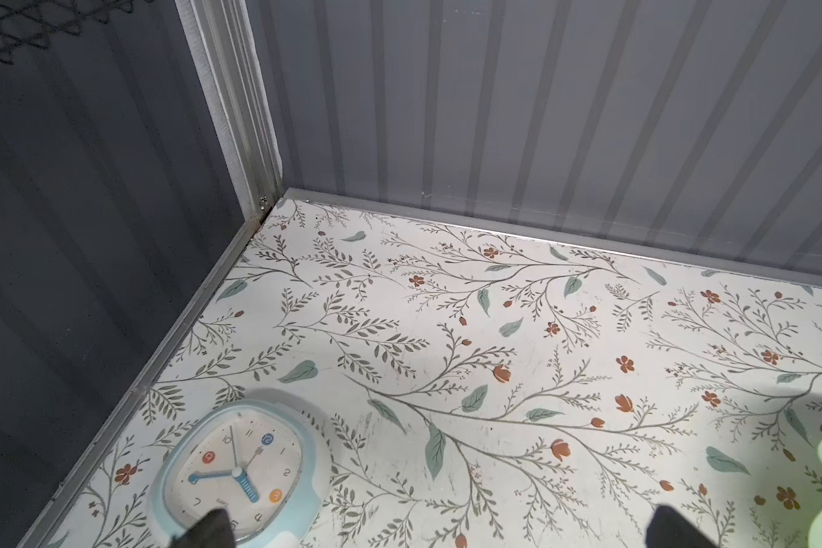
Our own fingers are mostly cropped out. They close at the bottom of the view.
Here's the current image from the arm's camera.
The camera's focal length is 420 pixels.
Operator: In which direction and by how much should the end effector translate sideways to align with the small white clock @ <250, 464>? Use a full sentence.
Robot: The left-right offset of the small white clock @ <250, 464> with respect to the end effector is 0.123 meters to the left.
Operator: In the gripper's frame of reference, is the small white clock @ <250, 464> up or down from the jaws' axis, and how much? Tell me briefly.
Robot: It's 0.132 meters down in the gripper's frame.
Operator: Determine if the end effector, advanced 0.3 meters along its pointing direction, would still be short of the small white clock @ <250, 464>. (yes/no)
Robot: No
